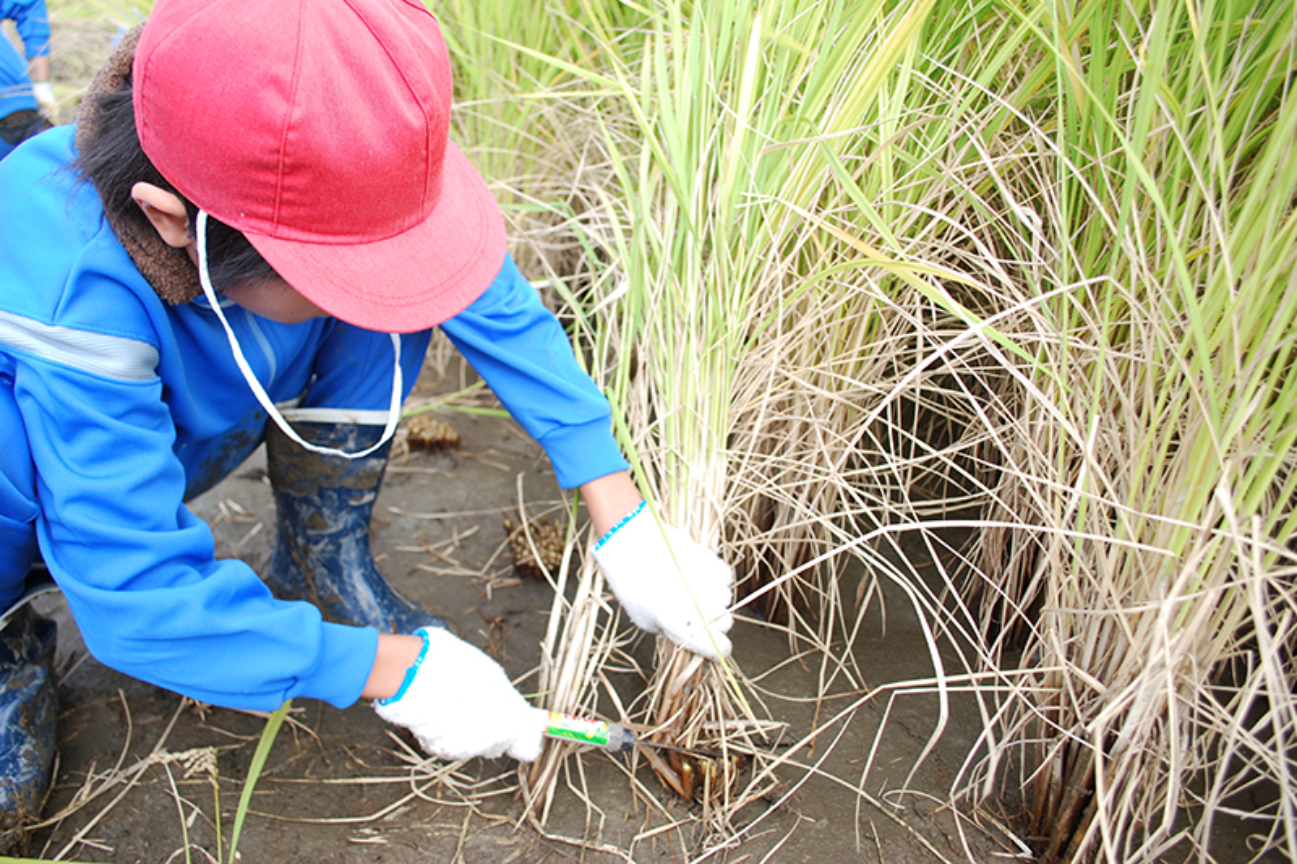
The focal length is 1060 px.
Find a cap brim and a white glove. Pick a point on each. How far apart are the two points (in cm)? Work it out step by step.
Cap brim: at (404, 260), depth ~ 72.8 cm
White glove: at (464, 704), depth ~ 83.8 cm
Offset across the image ~ 33.5 cm
Depth offset = 83.8 - 72.8 = 11.0 cm
Straight-line distance = sqrt(offset across the image**2 + depth offset**2) = sqrt(33.5**2 + 11.0**2) = 35.3 cm
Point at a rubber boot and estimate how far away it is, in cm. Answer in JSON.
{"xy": [333, 529], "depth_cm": 105.1}
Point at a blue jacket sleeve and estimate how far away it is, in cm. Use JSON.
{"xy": [162, 556], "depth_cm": 74.3}
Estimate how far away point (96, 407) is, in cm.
73.2
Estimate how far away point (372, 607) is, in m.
1.056
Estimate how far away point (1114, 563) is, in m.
0.728
